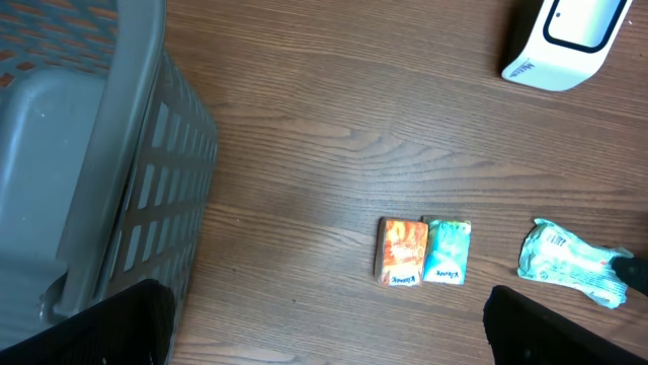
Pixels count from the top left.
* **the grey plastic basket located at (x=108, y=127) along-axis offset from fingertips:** 0.041 meters.
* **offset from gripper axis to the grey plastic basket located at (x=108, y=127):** Left by 0.076 meters, up by 0.039 meters.
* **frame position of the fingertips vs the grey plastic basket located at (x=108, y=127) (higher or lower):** Lower.
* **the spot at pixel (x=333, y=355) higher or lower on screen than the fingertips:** Lower.
